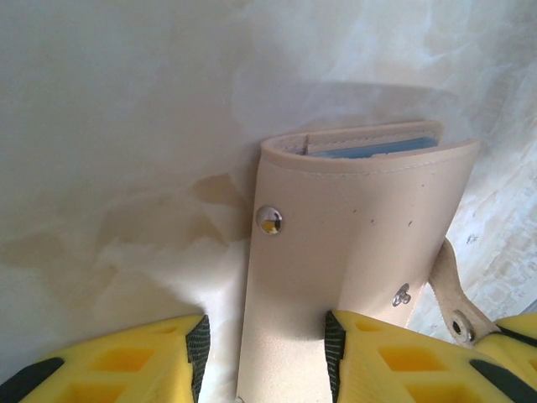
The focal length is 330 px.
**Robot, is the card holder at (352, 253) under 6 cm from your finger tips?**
yes

